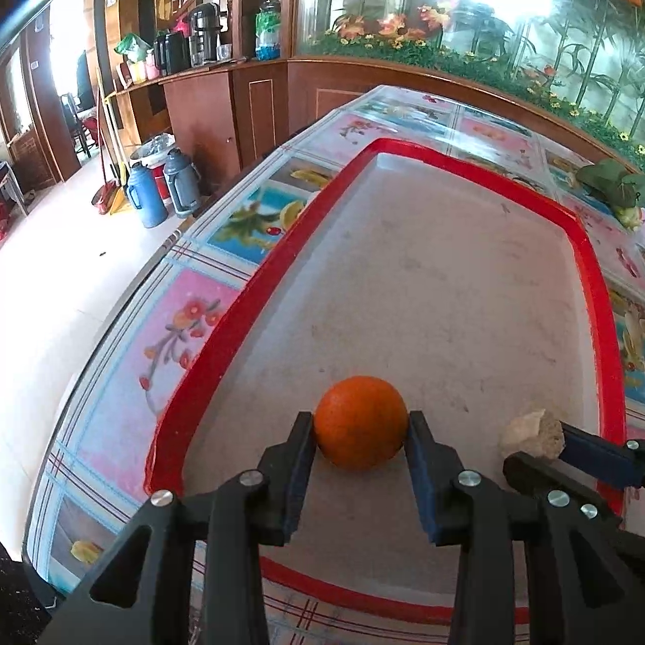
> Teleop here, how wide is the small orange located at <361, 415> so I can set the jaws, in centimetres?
~3.5 centimetres
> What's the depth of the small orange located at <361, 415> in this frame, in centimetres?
~9.9 centimetres
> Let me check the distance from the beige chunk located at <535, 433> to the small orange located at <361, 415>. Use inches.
~3.0 inches
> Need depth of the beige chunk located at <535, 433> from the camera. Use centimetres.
~11.1 centimetres
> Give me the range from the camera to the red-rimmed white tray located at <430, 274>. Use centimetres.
~18.0 centimetres
